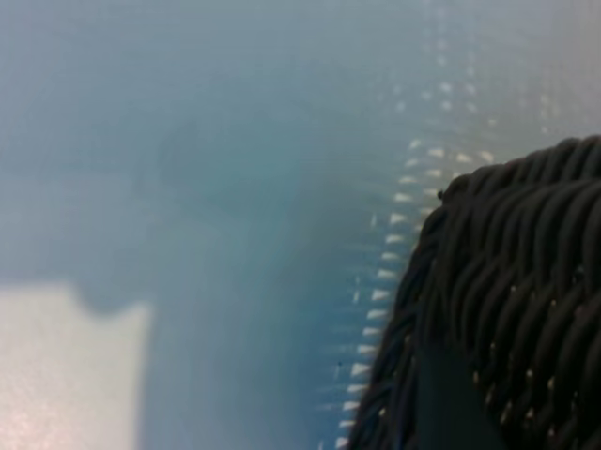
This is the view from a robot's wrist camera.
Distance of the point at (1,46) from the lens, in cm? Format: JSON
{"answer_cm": 8.6}
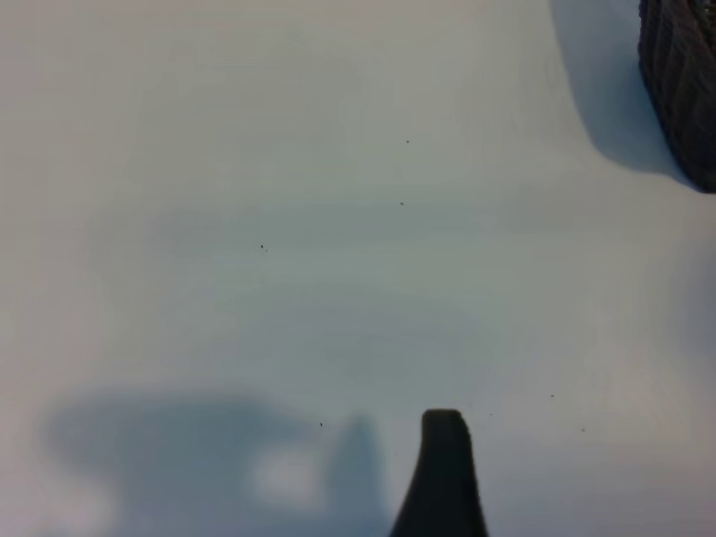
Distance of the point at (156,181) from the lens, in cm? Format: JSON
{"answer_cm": 32.2}
